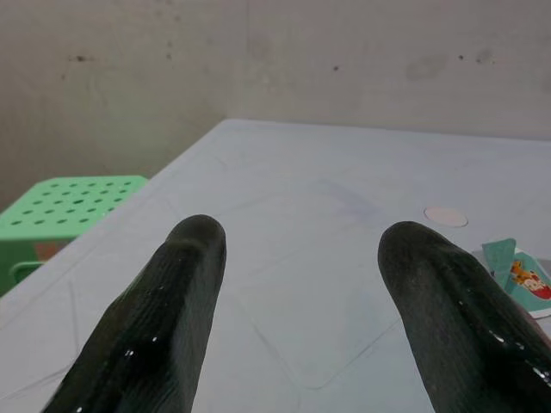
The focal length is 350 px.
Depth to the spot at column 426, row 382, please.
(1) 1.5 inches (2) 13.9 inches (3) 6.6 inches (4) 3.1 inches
(4)
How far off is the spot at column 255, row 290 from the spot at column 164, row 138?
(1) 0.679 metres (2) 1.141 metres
(1)
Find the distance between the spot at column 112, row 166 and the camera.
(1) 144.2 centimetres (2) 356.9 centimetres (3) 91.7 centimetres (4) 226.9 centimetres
(3)
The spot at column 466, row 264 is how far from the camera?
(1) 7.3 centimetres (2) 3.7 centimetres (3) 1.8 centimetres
(1)
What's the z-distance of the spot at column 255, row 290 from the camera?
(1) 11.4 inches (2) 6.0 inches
(1)
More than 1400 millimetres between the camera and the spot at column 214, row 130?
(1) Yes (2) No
(2)
